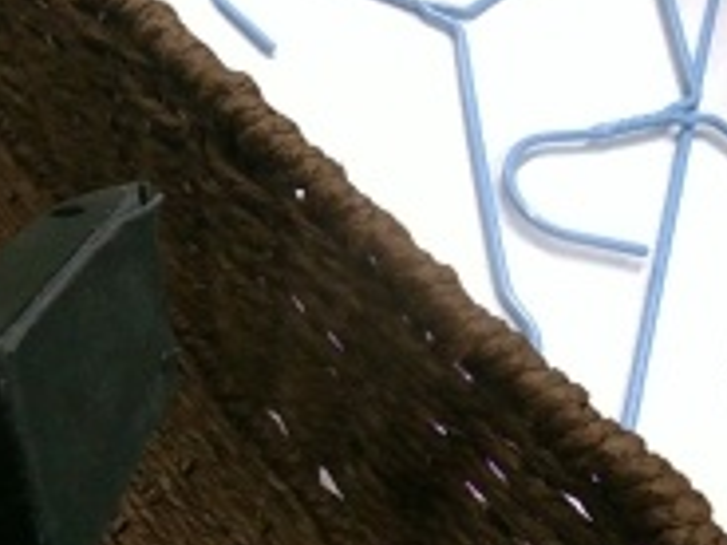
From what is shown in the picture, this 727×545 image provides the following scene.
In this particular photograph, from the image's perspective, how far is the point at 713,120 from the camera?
33.7cm

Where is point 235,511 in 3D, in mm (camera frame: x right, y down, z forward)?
(-33, 62, 220)

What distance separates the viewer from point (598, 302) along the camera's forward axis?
280 mm

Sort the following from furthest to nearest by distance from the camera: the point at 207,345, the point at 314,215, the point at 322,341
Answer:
1. the point at 207,345
2. the point at 322,341
3. the point at 314,215

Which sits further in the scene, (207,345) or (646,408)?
(646,408)

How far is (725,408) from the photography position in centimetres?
26.4

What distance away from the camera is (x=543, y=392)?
0.123 m

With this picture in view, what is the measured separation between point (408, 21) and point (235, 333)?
185mm

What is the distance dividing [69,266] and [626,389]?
0.213 metres

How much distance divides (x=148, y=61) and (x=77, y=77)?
44mm

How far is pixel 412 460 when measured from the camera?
0.166m

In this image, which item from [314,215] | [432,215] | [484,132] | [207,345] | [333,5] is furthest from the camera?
[333,5]

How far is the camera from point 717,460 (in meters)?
0.254

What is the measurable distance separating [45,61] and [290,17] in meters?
0.147

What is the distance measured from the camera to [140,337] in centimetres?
10.0

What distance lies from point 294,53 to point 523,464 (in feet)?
0.747

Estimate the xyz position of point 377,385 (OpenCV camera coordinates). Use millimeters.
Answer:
(3, 21, 161)

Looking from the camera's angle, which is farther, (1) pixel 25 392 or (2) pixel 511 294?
(2) pixel 511 294

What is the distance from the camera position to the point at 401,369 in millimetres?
150

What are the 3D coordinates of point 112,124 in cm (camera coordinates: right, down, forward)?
(-5.5, -3.3, 19.5)

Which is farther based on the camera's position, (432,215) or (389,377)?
(432,215)

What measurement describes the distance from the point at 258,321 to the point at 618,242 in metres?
0.153

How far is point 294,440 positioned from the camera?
0.218 meters
